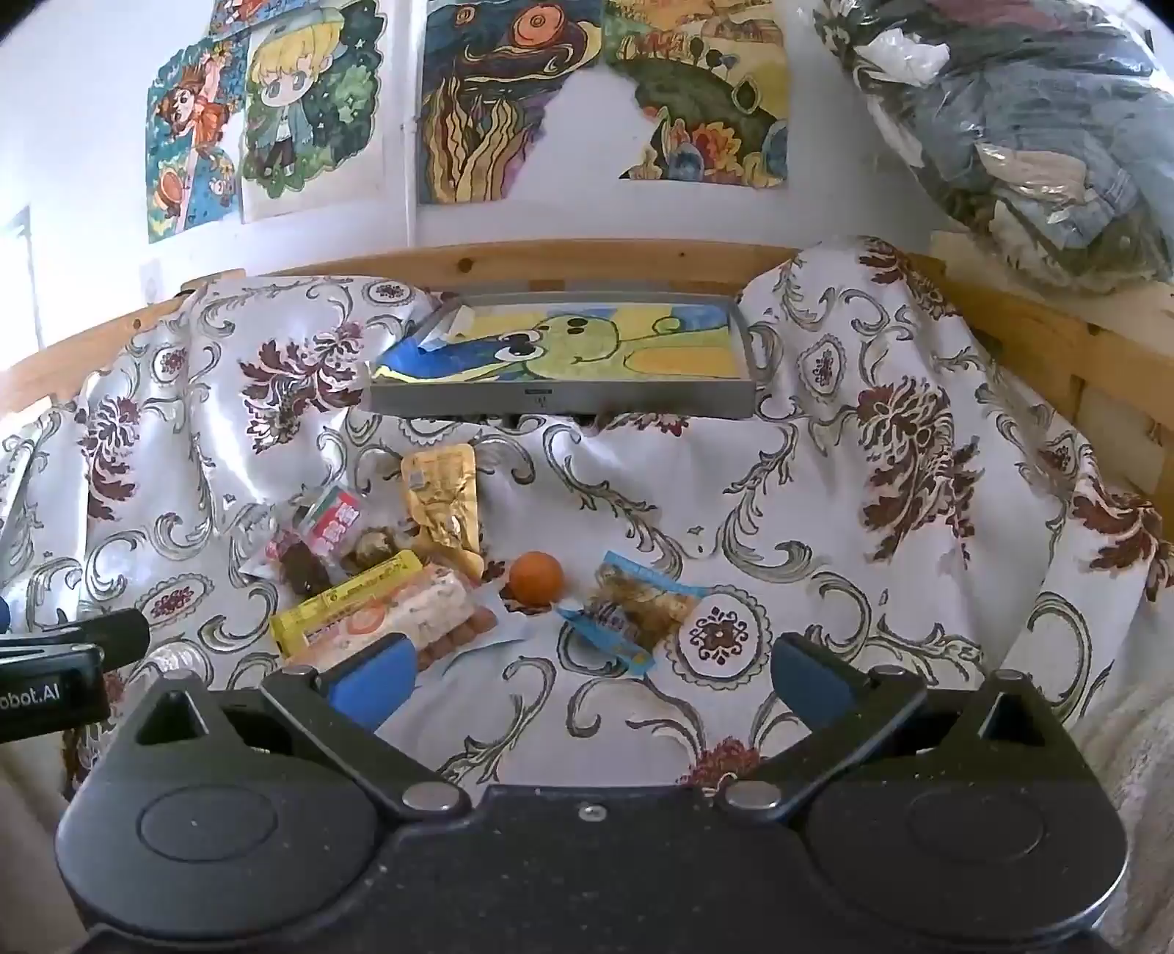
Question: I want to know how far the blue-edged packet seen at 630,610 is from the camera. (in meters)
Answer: Around 0.312 m.

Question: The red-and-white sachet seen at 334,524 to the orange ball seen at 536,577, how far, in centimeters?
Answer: My estimate is 16.0 cm.

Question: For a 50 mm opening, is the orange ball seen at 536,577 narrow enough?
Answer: Yes.

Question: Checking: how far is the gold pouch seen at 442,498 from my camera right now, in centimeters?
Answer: Roughly 38.7 cm.

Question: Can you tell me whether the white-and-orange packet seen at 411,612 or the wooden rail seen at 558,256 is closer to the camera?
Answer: The white-and-orange packet, by the look of it.

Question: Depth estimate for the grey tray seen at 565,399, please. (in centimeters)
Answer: About 45.0 cm.

